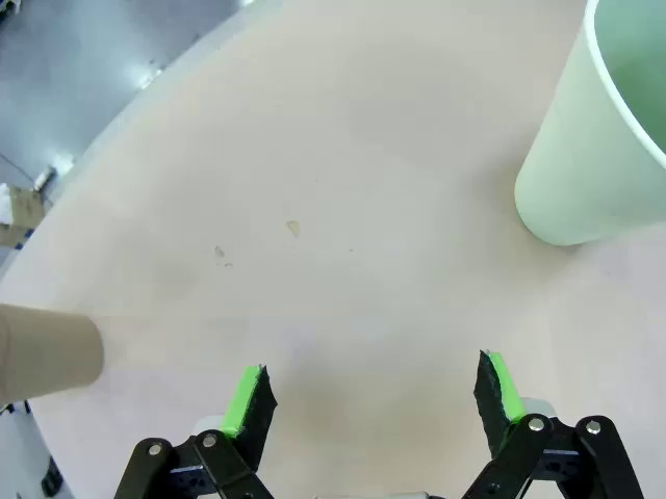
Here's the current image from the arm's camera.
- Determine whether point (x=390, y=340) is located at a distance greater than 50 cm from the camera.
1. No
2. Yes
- 1
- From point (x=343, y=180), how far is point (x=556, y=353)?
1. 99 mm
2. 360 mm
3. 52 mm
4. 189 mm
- 4
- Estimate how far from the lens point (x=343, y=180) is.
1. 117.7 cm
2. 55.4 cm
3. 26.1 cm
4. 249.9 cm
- 3
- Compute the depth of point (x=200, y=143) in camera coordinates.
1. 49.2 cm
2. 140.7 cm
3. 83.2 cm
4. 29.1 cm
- 4
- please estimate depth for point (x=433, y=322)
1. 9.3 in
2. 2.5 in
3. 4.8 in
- 1
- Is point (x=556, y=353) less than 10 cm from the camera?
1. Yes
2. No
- 2
